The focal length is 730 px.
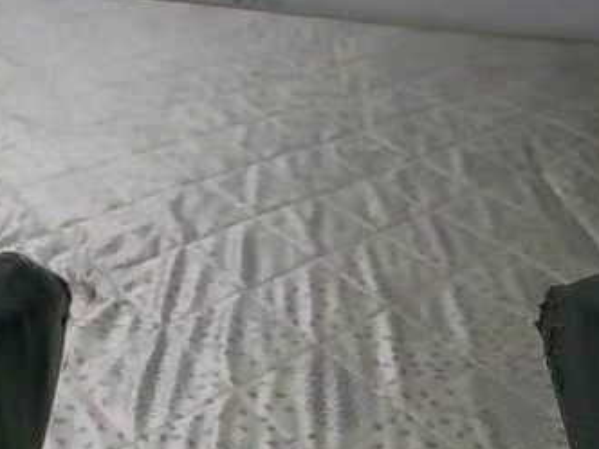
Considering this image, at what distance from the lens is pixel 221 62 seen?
1.175 m

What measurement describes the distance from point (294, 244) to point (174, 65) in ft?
1.605

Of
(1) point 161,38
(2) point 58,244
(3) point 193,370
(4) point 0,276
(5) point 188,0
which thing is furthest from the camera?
(5) point 188,0

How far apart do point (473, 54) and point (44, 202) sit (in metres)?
0.850

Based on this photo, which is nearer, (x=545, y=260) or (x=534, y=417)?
(x=534, y=417)

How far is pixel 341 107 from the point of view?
1.083 m

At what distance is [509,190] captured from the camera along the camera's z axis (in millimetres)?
942

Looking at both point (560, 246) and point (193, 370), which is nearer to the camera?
point (193, 370)

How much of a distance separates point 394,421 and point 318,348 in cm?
9.6

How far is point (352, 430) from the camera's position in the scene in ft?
1.884

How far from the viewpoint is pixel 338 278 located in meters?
0.738

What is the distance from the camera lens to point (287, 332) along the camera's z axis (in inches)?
25.97

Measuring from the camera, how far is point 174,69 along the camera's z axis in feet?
3.718

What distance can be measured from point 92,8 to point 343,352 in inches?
36.82

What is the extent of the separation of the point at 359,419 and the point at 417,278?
21.2 cm

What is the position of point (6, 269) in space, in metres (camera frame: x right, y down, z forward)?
(-0.035, 0.005, 0.086)

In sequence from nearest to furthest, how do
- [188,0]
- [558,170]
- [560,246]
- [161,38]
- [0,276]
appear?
[0,276] → [560,246] → [558,170] → [161,38] → [188,0]

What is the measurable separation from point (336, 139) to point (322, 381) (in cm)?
45.4

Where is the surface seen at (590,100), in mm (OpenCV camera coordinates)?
(463, -197, 1223)

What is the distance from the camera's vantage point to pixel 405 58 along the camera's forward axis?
1.285 metres

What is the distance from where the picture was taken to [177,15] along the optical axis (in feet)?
4.398

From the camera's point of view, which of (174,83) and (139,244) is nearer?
(139,244)

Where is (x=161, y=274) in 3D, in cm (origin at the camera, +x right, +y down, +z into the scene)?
(-13.5, 4.9, 70.6)
